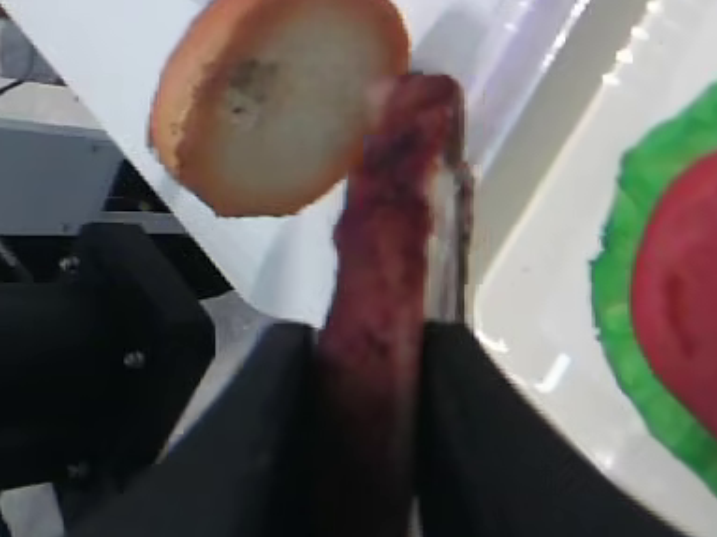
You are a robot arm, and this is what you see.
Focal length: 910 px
Question: Which is the closer of the two, the surface at <221, 4> or the surface at <90, 500>?
Answer: the surface at <221, 4>

Question: Depth of the surface at <547, 304> minus depth of the surface at <409, 285> in mm?
Answer: 195 millimetres

Question: Need to know the nearer one: the surface at <77, 251> or the surface at <261, 27>.
Answer: the surface at <261, 27>

Question: Depth of the surface at <171, 159> from the viewer in mm?
Answer: 287 millimetres

Question: Using depth, how far is the surface at <261, 27> from the surface at <409, 285> in mm?
Answer: 186 millimetres

